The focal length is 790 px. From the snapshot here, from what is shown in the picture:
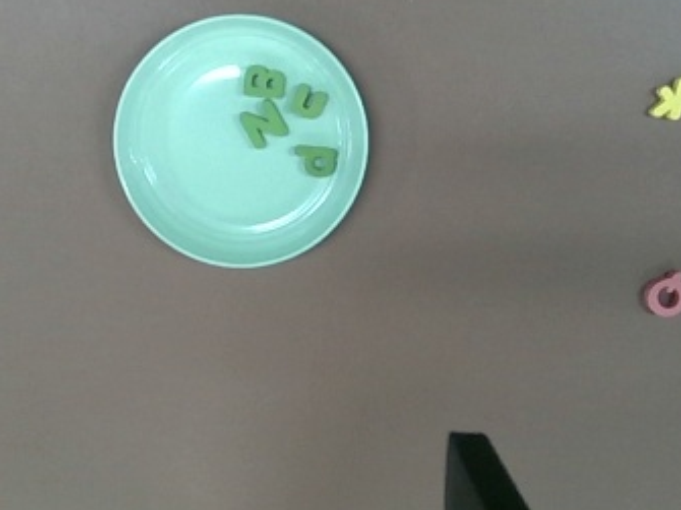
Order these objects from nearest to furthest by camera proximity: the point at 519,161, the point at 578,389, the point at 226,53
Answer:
the point at 226,53
the point at 519,161
the point at 578,389

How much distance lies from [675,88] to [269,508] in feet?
1.608

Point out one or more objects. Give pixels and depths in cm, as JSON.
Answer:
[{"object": "green plate", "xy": [186, 181], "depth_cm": 63.3}]

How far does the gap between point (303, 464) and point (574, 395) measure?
9.40 inches

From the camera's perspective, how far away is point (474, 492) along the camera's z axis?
0.135 meters

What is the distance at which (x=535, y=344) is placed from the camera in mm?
690

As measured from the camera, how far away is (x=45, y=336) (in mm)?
665

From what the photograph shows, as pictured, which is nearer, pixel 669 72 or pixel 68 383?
pixel 669 72

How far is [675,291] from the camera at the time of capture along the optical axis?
2.224ft

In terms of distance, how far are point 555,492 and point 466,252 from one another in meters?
0.232

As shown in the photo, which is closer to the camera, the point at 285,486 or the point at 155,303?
the point at 155,303

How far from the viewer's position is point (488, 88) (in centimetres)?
62.9

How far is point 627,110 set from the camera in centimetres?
64.0

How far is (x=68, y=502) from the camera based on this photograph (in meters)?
0.708

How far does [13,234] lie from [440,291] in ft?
1.183

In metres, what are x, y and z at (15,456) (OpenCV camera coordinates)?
(-0.290, 0.179, 0.694)

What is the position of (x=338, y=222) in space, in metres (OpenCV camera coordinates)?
(-0.003, -0.027, 0.627)

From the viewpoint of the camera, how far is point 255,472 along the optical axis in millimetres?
709
